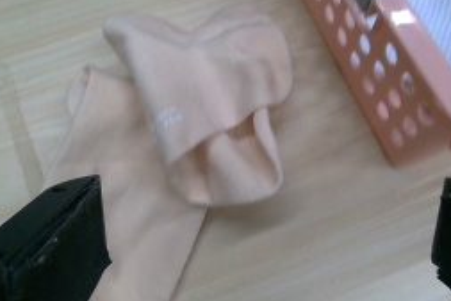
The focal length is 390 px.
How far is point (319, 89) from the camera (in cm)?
22.2
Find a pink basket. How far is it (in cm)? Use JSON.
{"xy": [403, 56], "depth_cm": 13.8}
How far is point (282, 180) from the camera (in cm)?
20.9
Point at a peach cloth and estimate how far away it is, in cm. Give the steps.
Location: (211, 72)
Edges: (49, 174), (266, 197)
Apparent span = √((266 − 49)² + (197 − 174)²) = 218 px
True span ≈ 11.7 cm
Distance from the camera = focal length × true span / apparent span = 390 × 11.7 / 218 = 20.9 cm
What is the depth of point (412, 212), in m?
0.206
